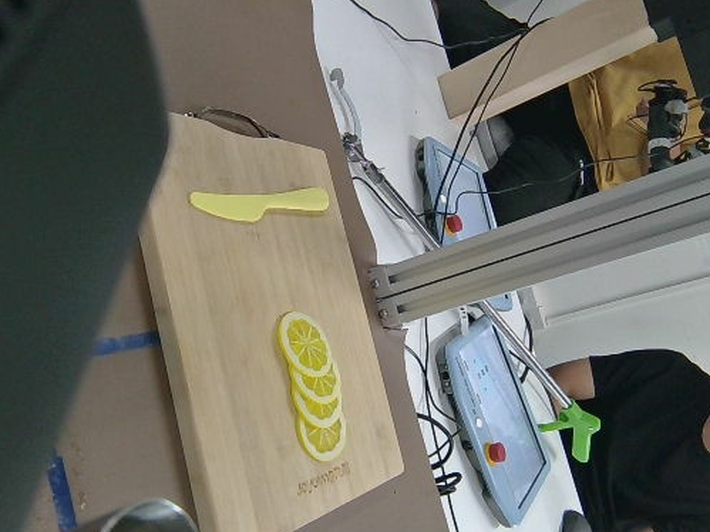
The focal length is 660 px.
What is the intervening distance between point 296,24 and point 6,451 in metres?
0.719

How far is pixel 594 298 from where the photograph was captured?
8.014 ft

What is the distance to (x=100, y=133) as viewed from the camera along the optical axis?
0.268ft

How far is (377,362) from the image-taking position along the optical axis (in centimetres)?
63.8

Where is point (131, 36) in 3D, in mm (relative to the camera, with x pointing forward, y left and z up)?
(86, 28, 29)

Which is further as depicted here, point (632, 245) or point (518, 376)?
point (518, 376)

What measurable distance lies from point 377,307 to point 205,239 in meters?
0.236

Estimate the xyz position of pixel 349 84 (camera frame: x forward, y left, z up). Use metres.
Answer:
(1.022, 0.008, 0.279)

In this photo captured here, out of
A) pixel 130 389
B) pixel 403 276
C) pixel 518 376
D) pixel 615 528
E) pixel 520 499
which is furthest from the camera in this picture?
pixel 615 528

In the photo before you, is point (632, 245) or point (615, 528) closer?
point (632, 245)

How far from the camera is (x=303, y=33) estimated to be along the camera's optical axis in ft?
2.439

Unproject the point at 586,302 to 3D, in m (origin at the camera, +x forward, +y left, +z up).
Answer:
(2.457, -0.878, -0.137)

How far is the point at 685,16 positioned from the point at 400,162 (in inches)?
20.88

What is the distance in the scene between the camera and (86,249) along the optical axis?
83mm

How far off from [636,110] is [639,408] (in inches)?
27.63

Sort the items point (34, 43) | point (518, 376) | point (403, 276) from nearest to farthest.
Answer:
point (34, 43)
point (403, 276)
point (518, 376)

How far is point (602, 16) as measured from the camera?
1158 mm

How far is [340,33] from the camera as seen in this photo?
104.7 centimetres

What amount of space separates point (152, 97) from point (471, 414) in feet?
3.028

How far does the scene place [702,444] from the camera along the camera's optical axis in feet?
4.682

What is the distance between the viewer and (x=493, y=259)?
2.028 feet

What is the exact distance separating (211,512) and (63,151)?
0.403 meters

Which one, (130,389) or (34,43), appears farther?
(130,389)
